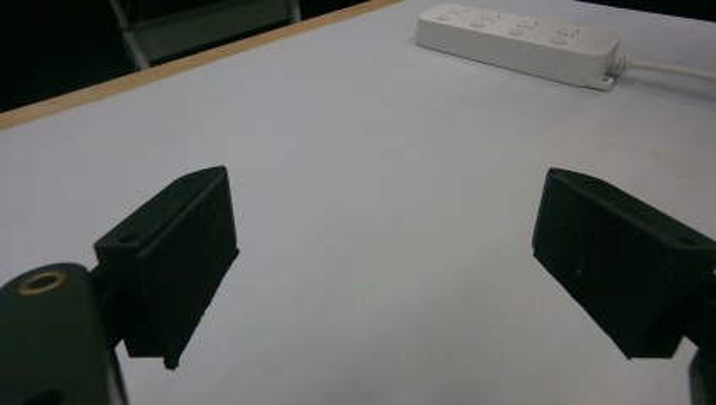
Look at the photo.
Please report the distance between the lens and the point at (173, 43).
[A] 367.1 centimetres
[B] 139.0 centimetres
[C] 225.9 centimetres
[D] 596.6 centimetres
B
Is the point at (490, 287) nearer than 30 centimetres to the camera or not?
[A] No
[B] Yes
B
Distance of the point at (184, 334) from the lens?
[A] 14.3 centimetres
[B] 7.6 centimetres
B
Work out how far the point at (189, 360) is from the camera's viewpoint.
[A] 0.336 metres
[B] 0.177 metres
B
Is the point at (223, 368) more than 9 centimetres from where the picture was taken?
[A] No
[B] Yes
B
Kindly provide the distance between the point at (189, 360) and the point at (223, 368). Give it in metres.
0.018 metres.
